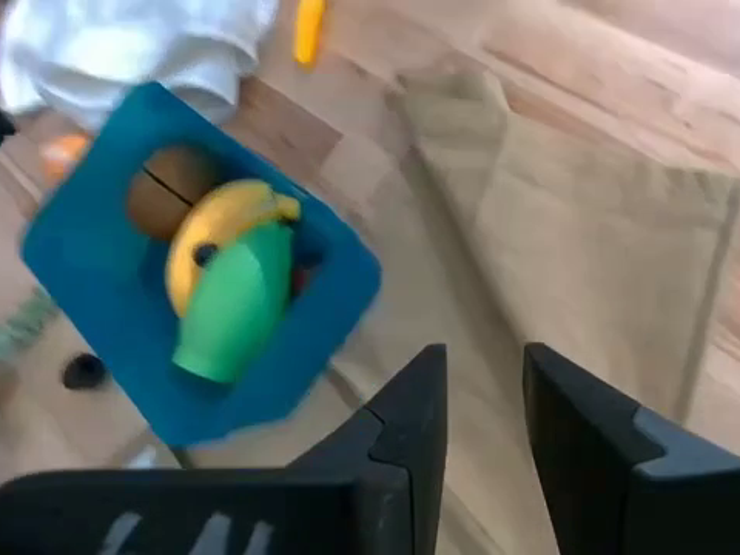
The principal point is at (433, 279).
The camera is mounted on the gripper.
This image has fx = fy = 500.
- Relative to the gripper's fingertips, what are the x, y and z of the banana? Camera axes x right, y up, z forward; units millimetres.
= [-125, 60, 177]
